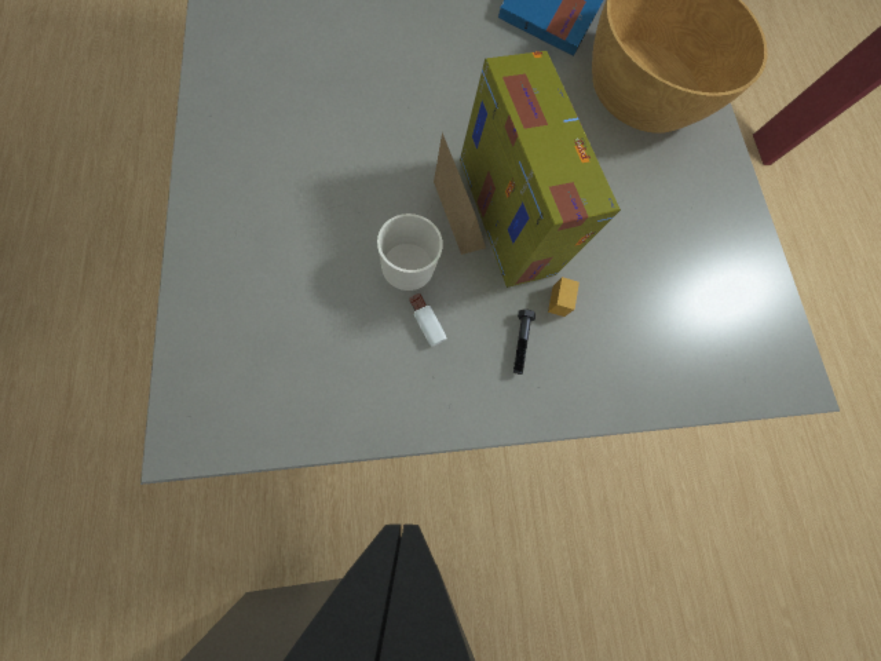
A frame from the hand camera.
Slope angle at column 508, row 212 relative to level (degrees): 90°
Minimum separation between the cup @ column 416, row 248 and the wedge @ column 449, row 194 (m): 0.028 m
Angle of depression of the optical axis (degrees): 73°
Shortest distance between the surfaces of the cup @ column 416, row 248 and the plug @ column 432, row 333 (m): 0.007 m
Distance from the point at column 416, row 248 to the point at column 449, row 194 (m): 0.062 m
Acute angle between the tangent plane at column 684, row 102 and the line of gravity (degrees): 6°
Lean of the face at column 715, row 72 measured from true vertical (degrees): 22°
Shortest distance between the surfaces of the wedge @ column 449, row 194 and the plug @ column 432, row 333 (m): 0.065 m
